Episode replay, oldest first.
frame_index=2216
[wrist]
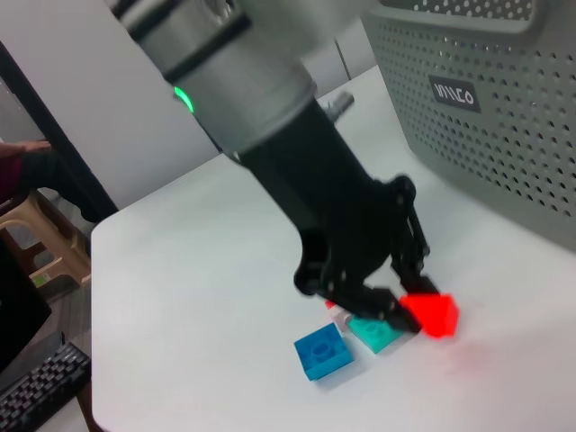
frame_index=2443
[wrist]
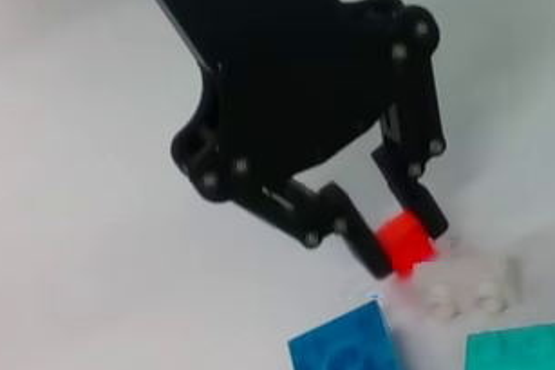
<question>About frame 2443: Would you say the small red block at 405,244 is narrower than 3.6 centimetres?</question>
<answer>Yes</answer>
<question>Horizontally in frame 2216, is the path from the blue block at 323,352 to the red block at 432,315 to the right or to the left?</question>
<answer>Right</answer>
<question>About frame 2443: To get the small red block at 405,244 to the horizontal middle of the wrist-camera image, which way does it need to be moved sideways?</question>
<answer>Left</answer>
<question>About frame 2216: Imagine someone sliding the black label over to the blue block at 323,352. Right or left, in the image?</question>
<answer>Left</answer>
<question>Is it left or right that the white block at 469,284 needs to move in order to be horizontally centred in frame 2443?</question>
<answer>Left</answer>
